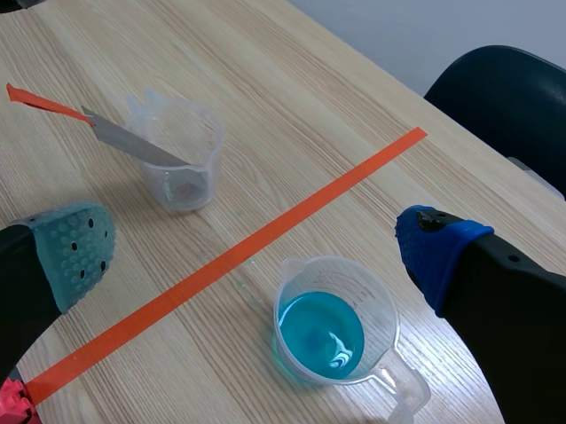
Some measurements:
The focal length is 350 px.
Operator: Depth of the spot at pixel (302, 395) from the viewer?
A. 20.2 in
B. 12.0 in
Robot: B
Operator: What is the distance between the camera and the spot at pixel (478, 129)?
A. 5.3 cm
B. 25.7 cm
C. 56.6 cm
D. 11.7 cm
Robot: C
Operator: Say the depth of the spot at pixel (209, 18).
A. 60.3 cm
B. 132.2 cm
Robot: A
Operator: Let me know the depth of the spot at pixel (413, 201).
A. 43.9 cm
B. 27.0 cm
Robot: A
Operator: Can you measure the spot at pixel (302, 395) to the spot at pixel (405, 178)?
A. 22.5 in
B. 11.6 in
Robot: B
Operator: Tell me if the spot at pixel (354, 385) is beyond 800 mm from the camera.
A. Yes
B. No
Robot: B
